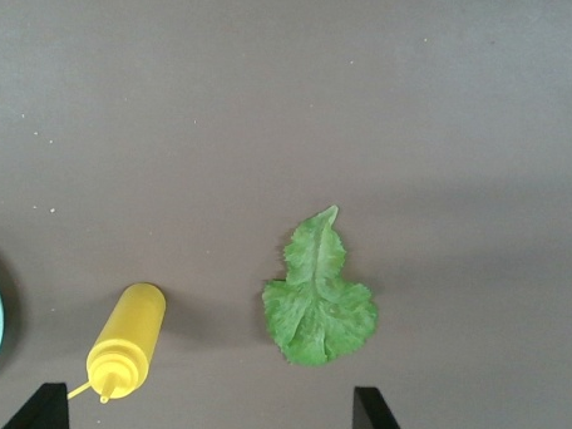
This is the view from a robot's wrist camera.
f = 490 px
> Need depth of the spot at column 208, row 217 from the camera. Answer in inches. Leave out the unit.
19.1
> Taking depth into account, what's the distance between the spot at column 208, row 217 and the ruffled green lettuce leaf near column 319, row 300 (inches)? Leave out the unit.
5.6
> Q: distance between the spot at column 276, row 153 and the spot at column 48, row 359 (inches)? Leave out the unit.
12.9
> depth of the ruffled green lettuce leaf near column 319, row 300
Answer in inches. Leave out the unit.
19.7
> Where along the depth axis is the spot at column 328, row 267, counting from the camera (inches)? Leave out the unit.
19.3
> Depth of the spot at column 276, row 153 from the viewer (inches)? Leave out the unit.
18.8
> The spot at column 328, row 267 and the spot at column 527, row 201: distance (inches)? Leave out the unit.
8.4
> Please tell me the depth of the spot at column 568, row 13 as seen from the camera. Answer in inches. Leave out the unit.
18.8
